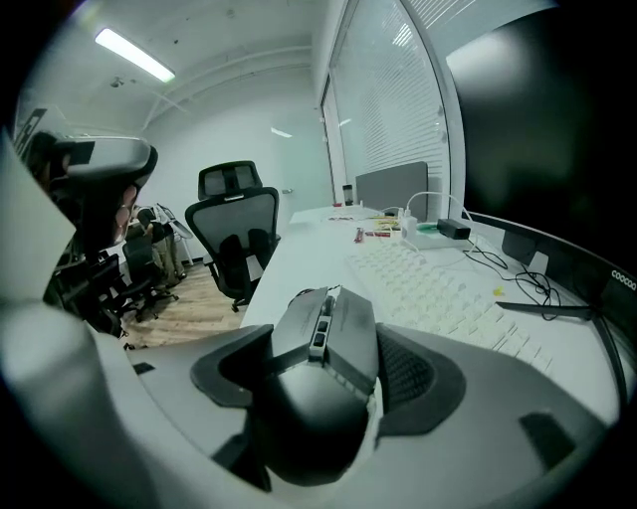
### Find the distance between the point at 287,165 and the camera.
The point at 287,165 sits about 2249 millimeters away.

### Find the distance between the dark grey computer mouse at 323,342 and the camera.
The dark grey computer mouse at 323,342 sits about 72 millimeters away.

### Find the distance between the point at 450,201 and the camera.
The point at 450,201 sits about 403 millimeters away.

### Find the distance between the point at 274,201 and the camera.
The point at 274,201 sits about 852 millimeters away.

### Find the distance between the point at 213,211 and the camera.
The point at 213,211 sits about 653 millimeters away.

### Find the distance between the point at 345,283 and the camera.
The point at 345,283 sits about 279 millimeters away.

